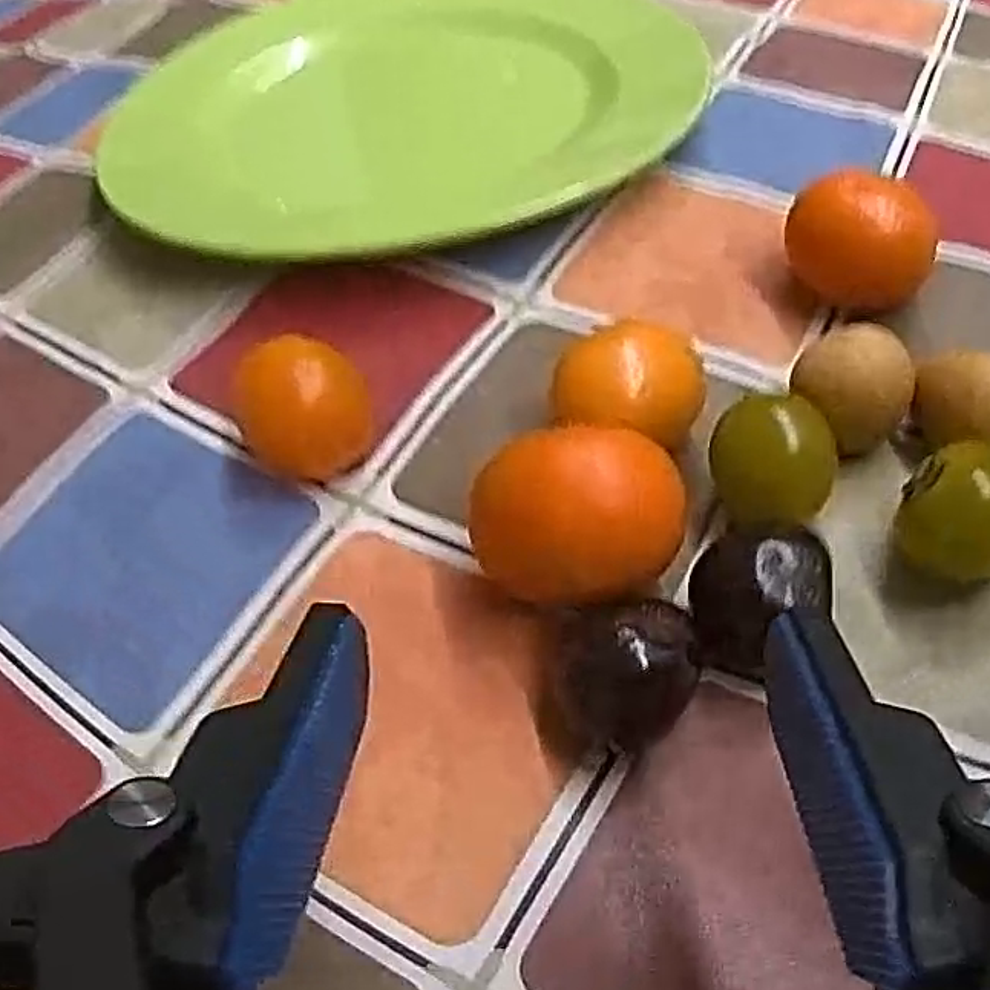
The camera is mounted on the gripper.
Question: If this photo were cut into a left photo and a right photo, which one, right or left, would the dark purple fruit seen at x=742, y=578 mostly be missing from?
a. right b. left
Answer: b.

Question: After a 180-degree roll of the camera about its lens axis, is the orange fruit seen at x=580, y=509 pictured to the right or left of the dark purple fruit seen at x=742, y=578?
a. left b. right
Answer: b.

